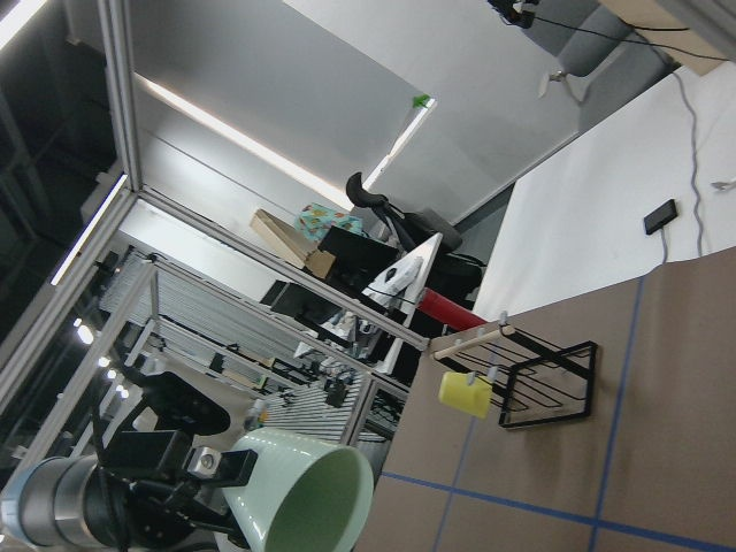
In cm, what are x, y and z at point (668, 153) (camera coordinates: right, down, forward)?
(71.7, -28.8, 126.5)

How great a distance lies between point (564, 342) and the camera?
1.182 metres

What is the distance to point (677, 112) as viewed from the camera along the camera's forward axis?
1.315 metres

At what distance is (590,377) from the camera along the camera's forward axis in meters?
1.012

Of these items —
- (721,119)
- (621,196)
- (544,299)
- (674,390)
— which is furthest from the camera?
(544,299)

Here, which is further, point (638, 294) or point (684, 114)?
point (684, 114)

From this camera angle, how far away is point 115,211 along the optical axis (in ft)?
4.786

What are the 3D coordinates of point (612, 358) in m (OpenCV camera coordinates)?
(0.459, 0.159, 0.998)

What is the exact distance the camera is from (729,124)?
43.12 inches

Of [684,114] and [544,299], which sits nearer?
[684,114]

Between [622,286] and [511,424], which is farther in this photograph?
[511,424]

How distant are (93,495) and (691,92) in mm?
1464

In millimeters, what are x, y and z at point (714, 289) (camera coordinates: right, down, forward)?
(555, 24, 848)

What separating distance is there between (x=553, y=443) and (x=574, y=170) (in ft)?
3.430

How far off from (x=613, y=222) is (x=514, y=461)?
0.658m

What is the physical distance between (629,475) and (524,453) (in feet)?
0.961

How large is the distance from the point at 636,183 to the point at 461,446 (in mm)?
810

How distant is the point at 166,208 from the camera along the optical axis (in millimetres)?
1531

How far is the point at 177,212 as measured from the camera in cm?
153.5

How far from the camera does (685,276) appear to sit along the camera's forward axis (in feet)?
3.052

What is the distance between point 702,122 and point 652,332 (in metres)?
0.563

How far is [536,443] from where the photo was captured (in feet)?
3.560

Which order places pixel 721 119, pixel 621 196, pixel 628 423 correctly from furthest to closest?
pixel 621 196 > pixel 721 119 > pixel 628 423
